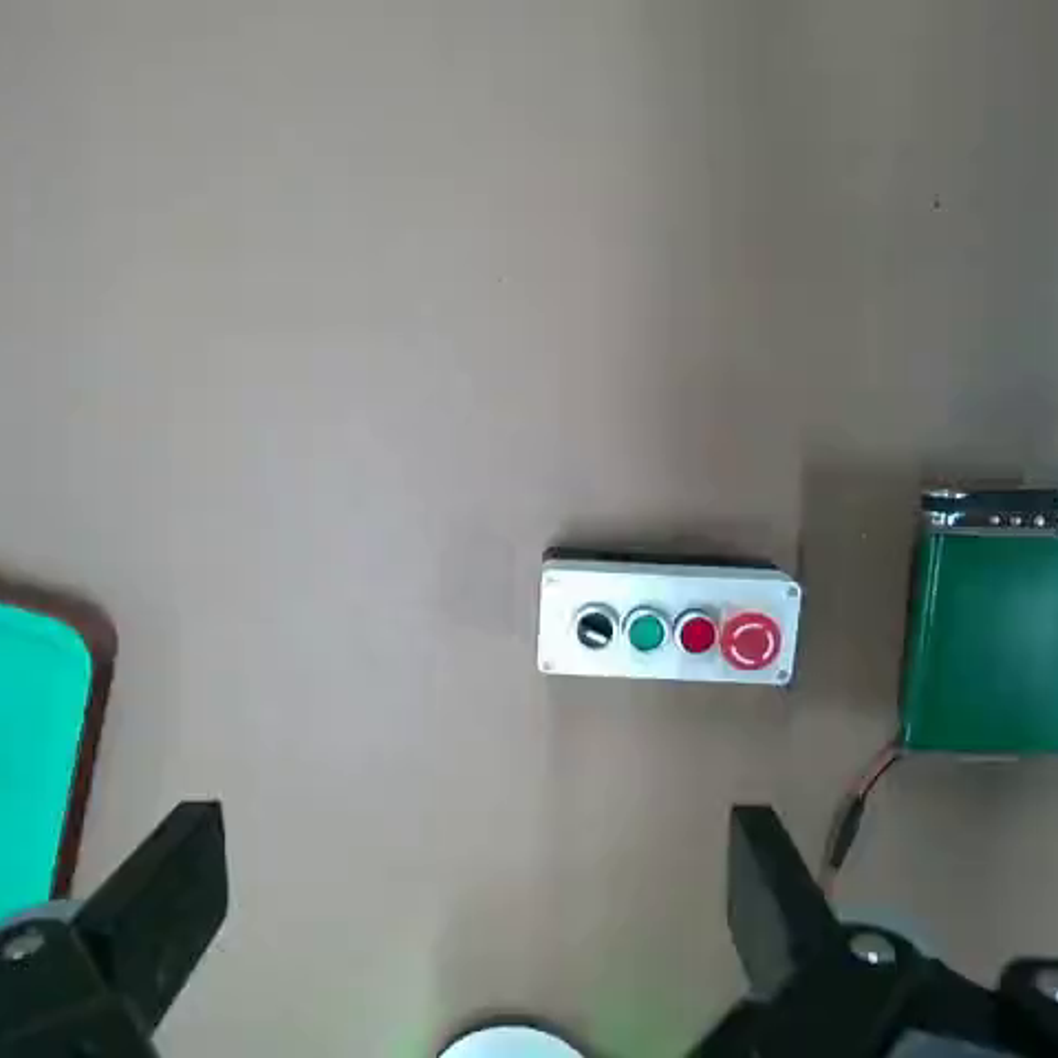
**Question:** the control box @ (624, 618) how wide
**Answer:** approximately 7.6 cm

